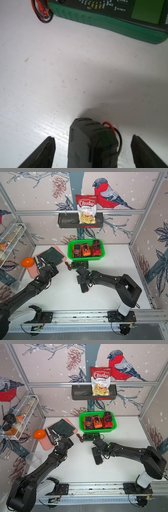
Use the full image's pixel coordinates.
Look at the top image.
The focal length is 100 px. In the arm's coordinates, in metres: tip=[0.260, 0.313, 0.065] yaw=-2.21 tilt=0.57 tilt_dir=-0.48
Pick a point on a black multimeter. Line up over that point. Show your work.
Black multimeter: at (92, 147)
Where the gripper would land: (92, 141)
Error right in the image ≈ 0.000 m
Error up in the image ≈ -0.004 m
Image right, in the arm's axes = (cos(yaw), sin(yaw)) = (cos(-2.21), sin(-2.21)) = (-0.597, -0.803)
Image up, in the arm's axes = (-sin(yaw), cos(yaw)) = (0.803, -0.597)
Move = error right * image right + error up * image up = 0.000 * (-0.597, -0.803) + (-0.004) * (0.803, -0.597) = (-0.003, 0.002) m
Goal = tip + move = (0.260, 0.313) + (-0.003, 0.002) = (0.257, 0.315) m
Distance to move = sqrt((-0.003)^2 + 0.002^2) = 0.004 m
Lined up before moving (within 0.02 m)? 0.004 < 0.02, so yes
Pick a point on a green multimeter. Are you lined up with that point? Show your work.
Green multimeter: at (112, 14)
Where the gripper would land: (92, 141)
Error right in the image ≈ 0.020 m
Error up in the image ≈ 0.134 m
Image right, in the arm's axes = (cos(yaw), sin(yaw)) = (cos(-2.21), sin(-2.21)) = (-0.597, -0.803)
Image up, in the arm's axes = (-sin(yaw), cos(yaw)) = (0.803, -0.597)
Move = error right * image right + error up * image up = 0.020 * (-0.597, -0.803) + 0.134 * (0.803, -0.597) = (0.096, -0.096) m
Goal = tip + move = (0.260, 0.313) + (0.096, -0.096) = (0.356, 0.217) m
Distance to move = sqrt(0.096^2 + (-0.096)^2) = 0.136 m
Lined up (within 0.02 m)? 0.136 >= 0.02, so no
